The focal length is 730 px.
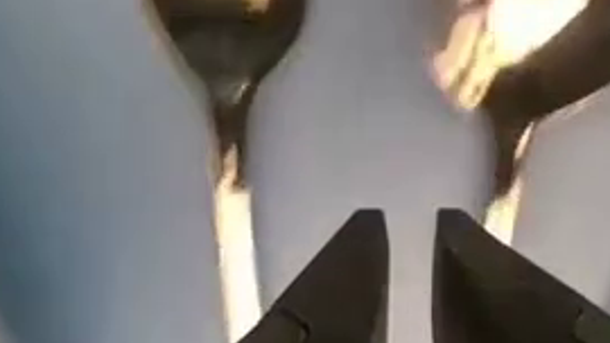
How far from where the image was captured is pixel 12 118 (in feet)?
0.445

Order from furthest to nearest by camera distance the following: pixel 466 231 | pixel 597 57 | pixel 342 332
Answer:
pixel 597 57 → pixel 466 231 → pixel 342 332

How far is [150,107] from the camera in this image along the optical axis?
13.2cm

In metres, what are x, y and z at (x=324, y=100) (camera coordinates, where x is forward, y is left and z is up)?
(0.128, -0.004, 0.013)

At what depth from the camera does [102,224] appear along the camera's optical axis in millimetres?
146

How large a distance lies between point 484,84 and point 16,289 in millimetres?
104

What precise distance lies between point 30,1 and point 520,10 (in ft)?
0.268

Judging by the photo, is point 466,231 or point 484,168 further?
point 484,168

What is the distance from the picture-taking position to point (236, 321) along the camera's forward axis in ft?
0.506

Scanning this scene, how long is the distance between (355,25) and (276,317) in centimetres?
6.3

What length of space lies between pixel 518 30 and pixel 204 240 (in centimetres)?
7.1

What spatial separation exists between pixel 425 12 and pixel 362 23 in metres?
0.011

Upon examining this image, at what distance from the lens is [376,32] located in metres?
0.121

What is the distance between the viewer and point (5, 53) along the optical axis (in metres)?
0.129

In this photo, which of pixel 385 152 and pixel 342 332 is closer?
pixel 342 332

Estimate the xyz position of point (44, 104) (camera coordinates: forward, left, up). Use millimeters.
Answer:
(134, 47, 12)

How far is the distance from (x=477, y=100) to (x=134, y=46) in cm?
6.0

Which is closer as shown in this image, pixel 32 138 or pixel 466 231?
pixel 466 231

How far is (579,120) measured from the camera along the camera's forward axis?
125mm

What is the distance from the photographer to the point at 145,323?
15.8cm

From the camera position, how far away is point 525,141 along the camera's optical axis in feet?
0.421

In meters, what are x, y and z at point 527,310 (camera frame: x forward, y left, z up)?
(0.072, -0.022, -0.014)

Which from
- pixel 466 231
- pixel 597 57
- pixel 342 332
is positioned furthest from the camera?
pixel 597 57
